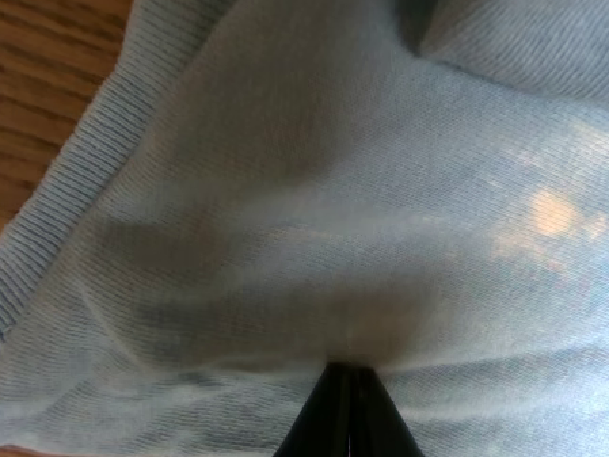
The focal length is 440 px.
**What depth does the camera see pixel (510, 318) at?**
82 mm

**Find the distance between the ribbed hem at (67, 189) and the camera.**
81 mm

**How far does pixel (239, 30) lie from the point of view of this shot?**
67 mm

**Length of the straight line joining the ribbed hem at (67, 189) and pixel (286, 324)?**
46 mm

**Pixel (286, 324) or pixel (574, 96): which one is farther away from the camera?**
Pixel (286, 324)

